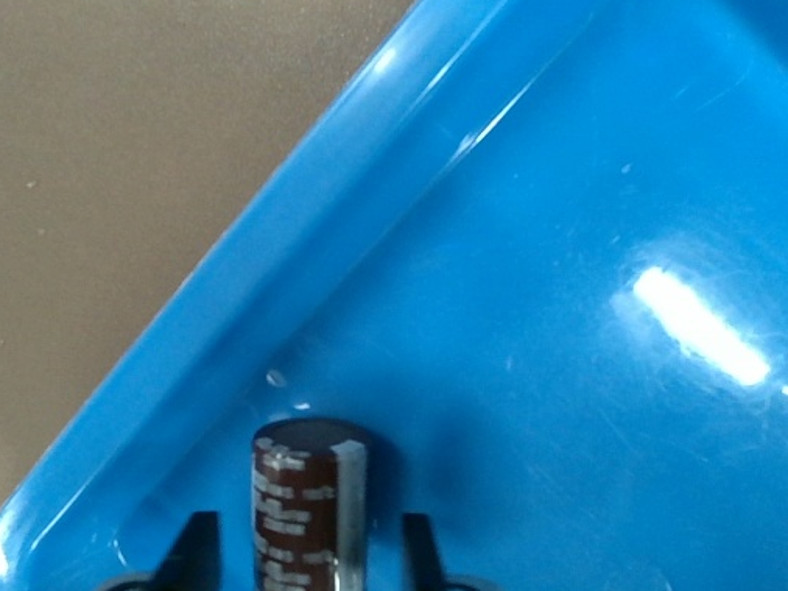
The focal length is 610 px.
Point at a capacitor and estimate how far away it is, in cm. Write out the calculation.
Pixel: (307, 462)
Opposite edges: (253, 524), (365, 524)
Apparent span = 365 − 253 = 112 px
Physical span ≈ 2.7 cm
Distance = focal length × physical span / apparent span = 610 × 2.7 / 112 = 14.7 cm
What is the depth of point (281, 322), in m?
0.153
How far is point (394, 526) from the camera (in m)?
0.167
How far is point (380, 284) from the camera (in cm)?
15.3
